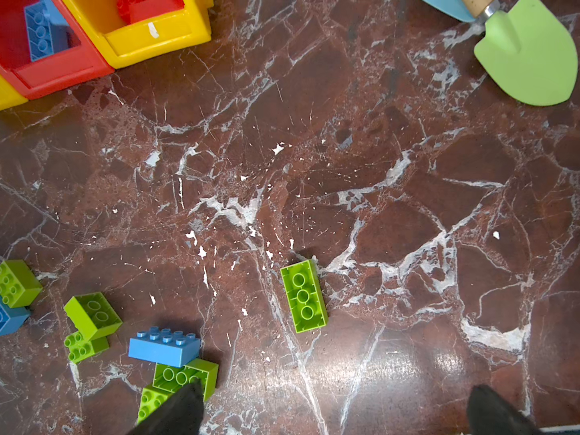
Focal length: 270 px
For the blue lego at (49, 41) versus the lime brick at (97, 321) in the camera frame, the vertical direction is up.
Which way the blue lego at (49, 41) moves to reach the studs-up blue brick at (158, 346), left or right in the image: right.
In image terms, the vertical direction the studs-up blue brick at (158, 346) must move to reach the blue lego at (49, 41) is up.
